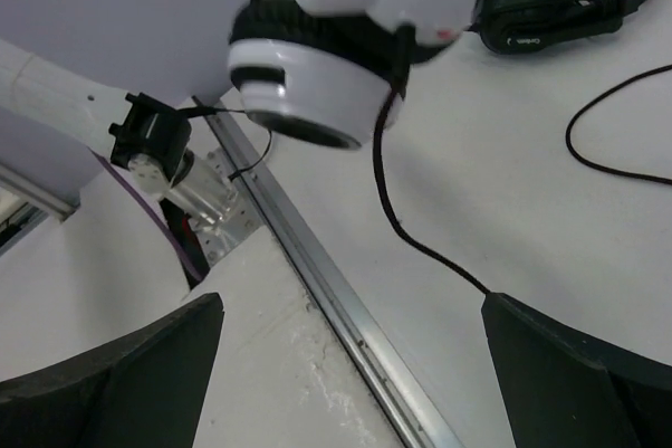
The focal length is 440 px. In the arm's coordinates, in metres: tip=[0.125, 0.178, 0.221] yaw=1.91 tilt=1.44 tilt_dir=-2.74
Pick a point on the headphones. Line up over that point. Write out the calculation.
Headphones: at (526, 13)
Going straight down, the gripper lands at: (493, 423)
Gap right in the picture ≈ 0.113 m
Gap up in the picture ≈ 0.378 m
Picture right, in the arm's axes = (cos(yaw), sin(yaw)) = (cos(1.91), sin(1.91)) = (-0.333, 0.943)
Picture up, in the arm's axes = (-sin(yaw), cos(yaw)) = (-0.943, -0.333)
Move = gap right × picture right + gap up × picture up = 0.113 × (-0.333, 0.943) + 0.378 × (-0.943, -0.333) = (-0.394, -0.019) m
New position = tip + move = (0.125, 0.178) + (-0.394, -0.019) = (-0.269, 0.159) m
Length of the move = √((-0.394)² + (-0.019)²) = 0.394 m
Already lined up (within 0.02 m)? 0.394 ≥ 0.02, so no
